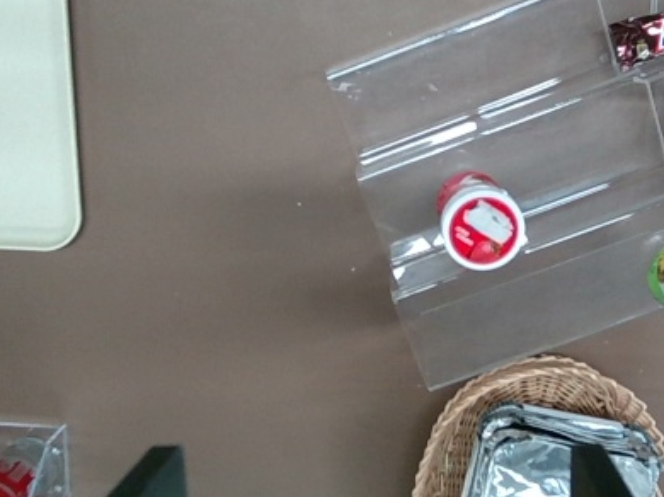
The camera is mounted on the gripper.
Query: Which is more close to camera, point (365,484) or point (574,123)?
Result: point (574,123)
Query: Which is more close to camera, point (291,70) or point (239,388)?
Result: point (291,70)
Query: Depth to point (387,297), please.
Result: roughly 60 cm
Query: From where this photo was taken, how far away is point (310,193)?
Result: roughly 58 cm
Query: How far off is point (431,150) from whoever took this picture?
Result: roughly 55 cm
